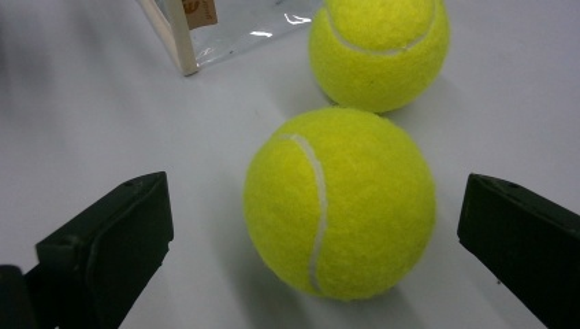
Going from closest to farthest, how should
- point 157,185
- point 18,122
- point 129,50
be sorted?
point 157,185
point 18,122
point 129,50

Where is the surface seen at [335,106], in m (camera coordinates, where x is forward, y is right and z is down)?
(0.174, 0.028, -0.034)

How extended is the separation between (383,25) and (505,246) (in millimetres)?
89

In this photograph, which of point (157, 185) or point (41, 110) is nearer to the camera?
point (157, 185)

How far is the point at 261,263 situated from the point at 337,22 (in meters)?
0.11

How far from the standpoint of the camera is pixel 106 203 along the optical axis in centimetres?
6.4

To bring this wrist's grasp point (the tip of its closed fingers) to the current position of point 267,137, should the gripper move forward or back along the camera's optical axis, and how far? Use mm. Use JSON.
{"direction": "forward", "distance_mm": 53}

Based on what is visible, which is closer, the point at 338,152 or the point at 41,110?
the point at 338,152

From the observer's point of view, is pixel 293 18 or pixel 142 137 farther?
pixel 293 18

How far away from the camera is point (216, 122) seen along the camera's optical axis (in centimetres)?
17.2

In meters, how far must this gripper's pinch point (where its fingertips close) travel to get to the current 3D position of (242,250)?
0.05

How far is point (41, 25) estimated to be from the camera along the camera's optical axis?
0.22 metres

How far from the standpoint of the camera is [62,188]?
15.5 cm

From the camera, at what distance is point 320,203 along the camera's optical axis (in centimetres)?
7.9

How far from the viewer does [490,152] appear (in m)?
0.15

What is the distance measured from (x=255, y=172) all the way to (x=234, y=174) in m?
0.06

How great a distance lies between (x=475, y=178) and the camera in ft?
0.29

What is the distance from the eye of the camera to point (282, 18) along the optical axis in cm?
21.6

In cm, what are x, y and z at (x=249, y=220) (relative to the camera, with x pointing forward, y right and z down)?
(9.7, -1.3, 1.8)

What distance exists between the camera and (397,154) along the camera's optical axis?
8.4 cm

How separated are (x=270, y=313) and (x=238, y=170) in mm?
70

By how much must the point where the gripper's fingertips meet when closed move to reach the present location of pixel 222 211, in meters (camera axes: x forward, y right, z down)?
(0.033, -0.041, 0.015)

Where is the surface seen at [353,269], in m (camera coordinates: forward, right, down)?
(0.081, 0.018, 0.028)

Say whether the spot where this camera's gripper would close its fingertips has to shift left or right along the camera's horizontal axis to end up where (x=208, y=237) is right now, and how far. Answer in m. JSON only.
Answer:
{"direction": "left", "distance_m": 0.047}

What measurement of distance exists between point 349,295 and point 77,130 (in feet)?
0.58

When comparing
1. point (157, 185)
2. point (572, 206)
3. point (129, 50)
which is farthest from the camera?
point (129, 50)

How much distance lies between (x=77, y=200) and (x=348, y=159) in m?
0.14
